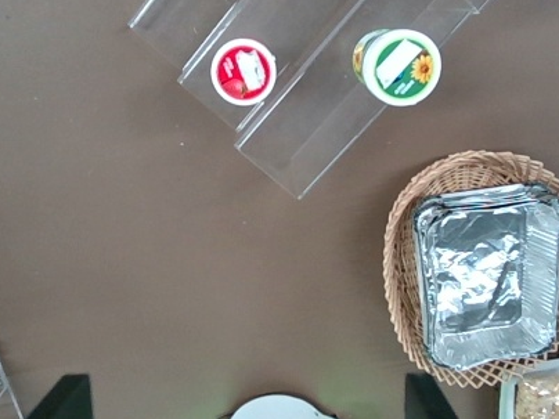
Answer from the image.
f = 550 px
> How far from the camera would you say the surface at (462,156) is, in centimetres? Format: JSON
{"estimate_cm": 60.8}
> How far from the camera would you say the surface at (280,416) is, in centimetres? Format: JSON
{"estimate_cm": 70.1}
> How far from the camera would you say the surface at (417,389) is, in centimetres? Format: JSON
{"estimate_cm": 12.9}
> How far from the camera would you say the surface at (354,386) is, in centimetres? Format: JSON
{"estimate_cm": 74.8}
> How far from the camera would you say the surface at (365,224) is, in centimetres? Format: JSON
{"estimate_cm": 66.7}
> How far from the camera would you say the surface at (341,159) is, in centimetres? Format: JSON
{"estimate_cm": 64.2}
